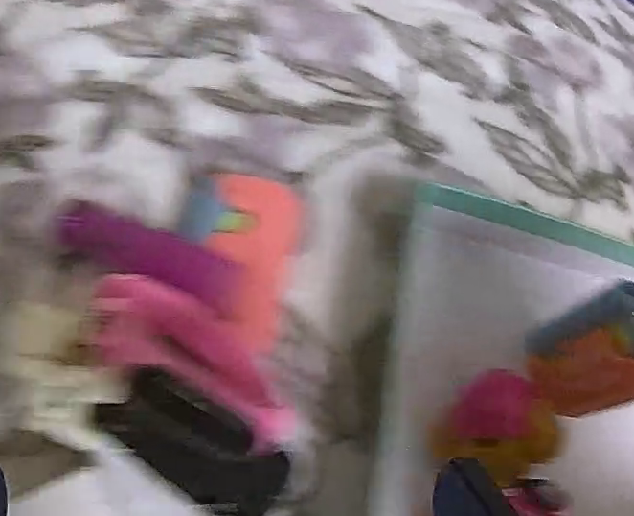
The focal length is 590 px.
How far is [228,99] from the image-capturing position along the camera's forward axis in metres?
0.257

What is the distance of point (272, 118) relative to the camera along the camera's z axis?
0.844 feet

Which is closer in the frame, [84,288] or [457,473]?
[457,473]

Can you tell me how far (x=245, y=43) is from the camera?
27.2cm

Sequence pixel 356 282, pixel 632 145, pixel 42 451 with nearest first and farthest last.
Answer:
pixel 42 451 < pixel 356 282 < pixel 632 145

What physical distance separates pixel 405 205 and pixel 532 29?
0.173 metres

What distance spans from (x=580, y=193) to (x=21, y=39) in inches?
11.50

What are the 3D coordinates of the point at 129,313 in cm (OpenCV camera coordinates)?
(-5.1, 1.5, 15.6)

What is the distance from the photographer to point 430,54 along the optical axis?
0.969ft

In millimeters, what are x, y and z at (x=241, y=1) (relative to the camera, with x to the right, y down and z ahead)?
(-35, -134, 286)

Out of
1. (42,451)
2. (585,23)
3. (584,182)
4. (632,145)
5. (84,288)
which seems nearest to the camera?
(42,451)

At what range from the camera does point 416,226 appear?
216mm

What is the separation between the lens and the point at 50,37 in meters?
0.249

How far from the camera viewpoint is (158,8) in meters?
0.274

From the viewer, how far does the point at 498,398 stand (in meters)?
0.189

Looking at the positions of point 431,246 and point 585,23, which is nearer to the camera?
point 431,246

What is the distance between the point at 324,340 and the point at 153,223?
8.1 cm

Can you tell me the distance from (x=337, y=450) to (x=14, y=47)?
0.237 metres

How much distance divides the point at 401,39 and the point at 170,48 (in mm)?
116

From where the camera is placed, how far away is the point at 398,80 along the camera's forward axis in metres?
0.285

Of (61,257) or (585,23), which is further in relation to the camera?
(585,23)

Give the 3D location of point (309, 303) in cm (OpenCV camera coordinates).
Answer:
(-0.3, 1.7, 22.7)

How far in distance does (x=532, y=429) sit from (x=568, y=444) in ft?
0.186
